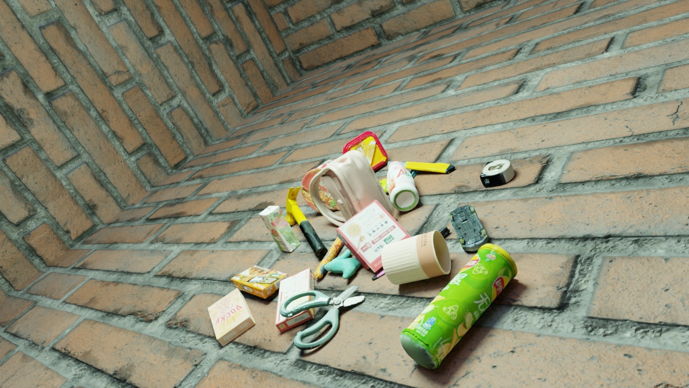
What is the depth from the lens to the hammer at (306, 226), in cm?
129.0
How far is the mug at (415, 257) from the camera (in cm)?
93.2
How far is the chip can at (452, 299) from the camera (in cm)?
76.6
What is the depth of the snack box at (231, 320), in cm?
112.3
